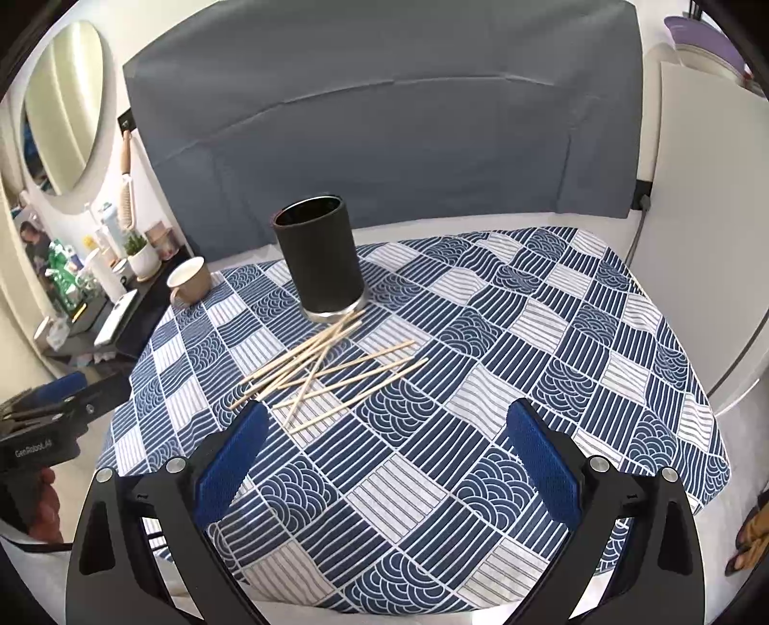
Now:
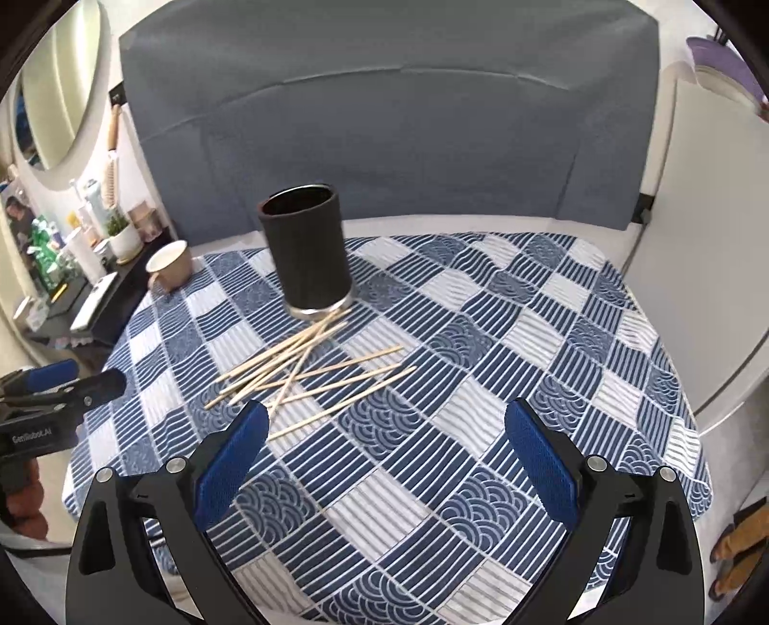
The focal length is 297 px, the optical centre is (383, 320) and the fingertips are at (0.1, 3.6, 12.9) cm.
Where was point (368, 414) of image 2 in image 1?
[384, 404]
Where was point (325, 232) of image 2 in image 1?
[335, 240]
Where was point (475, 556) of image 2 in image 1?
[493, 535]
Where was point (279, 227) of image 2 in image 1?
[290, 238]
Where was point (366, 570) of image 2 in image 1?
[387, 552]
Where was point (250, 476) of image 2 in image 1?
[273, 469]
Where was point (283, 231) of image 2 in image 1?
[295, 241]
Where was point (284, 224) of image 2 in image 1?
[296, 234]
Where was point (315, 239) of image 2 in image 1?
[327, 246]
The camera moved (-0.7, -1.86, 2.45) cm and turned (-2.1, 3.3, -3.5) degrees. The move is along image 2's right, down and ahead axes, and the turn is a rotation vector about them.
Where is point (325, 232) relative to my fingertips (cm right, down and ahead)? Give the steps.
Same point in image 1: (335, 240)
Lens distortion: too large to triangulate
Estimated depth ≈ 34.2 cm
Right of the camera ≈ -7.1 cm
Down from the camera ≈ -10.6 cm
From the fingertips = (right, down, depth) − fingertips = (-7.1, -10.6, 34.2) − (0.1, 3.6, 12.9) = (-7.2, -14.2, 21.3) cm
Between the fingers? no
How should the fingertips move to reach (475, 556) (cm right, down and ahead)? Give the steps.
Same point in image 1: (493, 535)
Lens distortion: too large to triangulate
Estimated depth ≈ 19.8 cm
Right of the camera ≈ 8.5 cm
Down from the camera ≈ 21.8 cm
From the fingertips = (right, down, depth) − fingertips = (8.5, 21.8, 19.8) − (0.1, 3.6, 12.9) = (8.4, 18.2, 6.9) cm
Between the fingers? no
